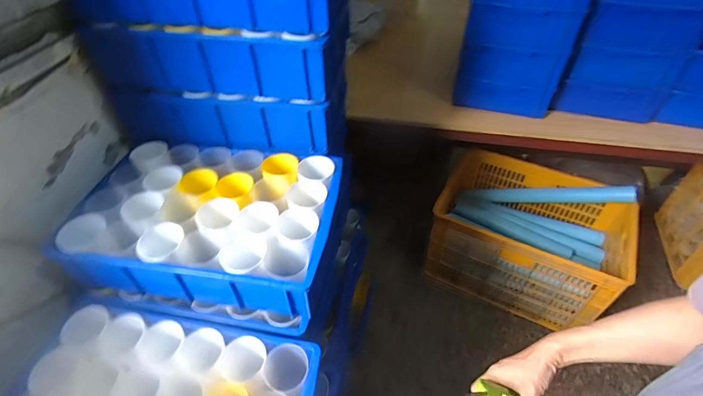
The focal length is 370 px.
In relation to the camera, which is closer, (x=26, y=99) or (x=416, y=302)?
(x=26, y=99)

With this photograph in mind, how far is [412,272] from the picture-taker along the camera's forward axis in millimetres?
1611

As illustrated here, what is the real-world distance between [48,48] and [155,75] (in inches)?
5.61

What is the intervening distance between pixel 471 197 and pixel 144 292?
4.390 ft

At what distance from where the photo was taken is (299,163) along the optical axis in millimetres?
661

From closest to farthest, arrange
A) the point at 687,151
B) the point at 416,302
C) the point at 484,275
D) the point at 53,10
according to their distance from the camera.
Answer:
the point at 53,10 < the point at 687,151 < the point at 484,275 < the point at 416,302

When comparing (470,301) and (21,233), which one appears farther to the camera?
(470,301)

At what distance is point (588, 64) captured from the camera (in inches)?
36.93

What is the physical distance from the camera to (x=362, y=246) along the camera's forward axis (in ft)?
3.958

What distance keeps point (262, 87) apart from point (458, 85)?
0.653m

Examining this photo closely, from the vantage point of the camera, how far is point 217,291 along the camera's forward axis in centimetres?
58.8

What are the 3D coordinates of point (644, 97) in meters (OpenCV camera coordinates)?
(0.770, -0.264, 0.966)

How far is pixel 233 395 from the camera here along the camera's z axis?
1.611 ft

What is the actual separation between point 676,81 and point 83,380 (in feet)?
4.546

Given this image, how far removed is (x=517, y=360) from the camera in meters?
0.512

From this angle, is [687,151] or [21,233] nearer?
[21,233]

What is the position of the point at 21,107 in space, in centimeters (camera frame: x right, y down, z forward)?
(-48.5, -13.3, 53.8)

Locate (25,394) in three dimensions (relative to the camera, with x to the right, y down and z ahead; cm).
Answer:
(-43.2, 26.0, 48.6)

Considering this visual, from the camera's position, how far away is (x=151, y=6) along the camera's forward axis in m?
0.525

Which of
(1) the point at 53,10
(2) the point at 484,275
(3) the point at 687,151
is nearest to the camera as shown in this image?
(1) the point at 53,10

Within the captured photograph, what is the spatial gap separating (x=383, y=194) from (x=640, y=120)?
89.3cm

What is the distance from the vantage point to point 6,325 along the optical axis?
56.4cm

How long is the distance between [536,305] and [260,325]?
115.0 cm
